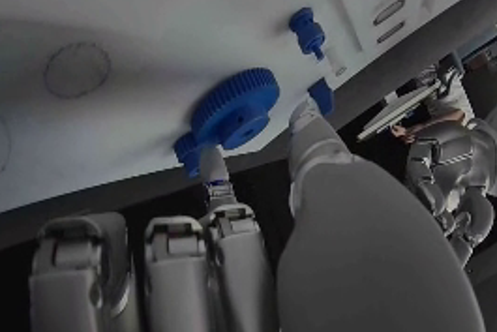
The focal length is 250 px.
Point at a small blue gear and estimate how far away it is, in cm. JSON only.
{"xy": [233, 113], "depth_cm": 14.0}
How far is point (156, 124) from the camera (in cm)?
12.6
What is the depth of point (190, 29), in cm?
8.3
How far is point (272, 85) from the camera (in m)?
0.14
